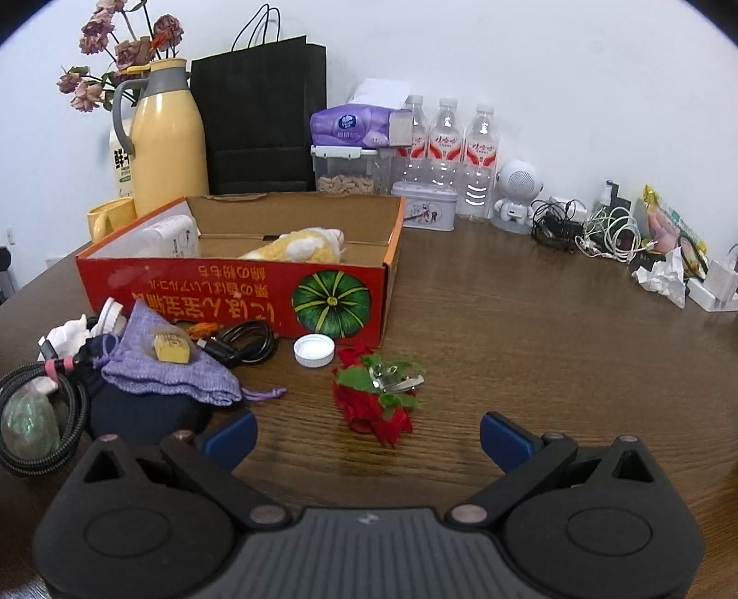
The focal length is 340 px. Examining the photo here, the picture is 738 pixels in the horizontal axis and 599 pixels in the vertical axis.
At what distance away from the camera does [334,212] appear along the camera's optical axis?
1.422ft

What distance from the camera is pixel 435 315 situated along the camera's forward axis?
317 mm

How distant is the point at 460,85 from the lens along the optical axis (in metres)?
0.491

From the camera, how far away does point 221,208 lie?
1.462 feet

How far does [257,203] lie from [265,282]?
25.4 cm

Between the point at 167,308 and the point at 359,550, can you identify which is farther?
the point at 167,308

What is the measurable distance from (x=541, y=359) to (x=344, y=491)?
197 mm

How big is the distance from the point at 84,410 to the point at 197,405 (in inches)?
3.23

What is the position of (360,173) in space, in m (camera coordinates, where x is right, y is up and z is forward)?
(-0.015, 0.251, 0.501)

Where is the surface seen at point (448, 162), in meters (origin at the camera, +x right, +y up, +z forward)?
(0.137, 0.299, 0.540)

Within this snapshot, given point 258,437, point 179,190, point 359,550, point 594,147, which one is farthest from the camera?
point 594,147

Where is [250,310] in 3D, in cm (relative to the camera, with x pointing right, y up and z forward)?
(-9.6, 1.8, 26.2)

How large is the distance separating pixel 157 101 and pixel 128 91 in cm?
24.0

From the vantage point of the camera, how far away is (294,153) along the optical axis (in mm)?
513

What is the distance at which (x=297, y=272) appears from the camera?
0.774 ft

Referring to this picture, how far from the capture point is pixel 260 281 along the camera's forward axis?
24.5 centimetres

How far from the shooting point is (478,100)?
19.72 inches

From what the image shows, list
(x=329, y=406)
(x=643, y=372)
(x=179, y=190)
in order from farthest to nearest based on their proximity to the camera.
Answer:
(x=179, y=190) > (x=643, y=372) > (x=329, y=406)

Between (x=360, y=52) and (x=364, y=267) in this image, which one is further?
(x=360, y=52)

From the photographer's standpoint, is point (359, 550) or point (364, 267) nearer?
point (359, 550)

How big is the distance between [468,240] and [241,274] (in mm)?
373

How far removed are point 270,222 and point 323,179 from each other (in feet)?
0.441

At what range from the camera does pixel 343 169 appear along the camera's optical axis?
50.1 centimetres
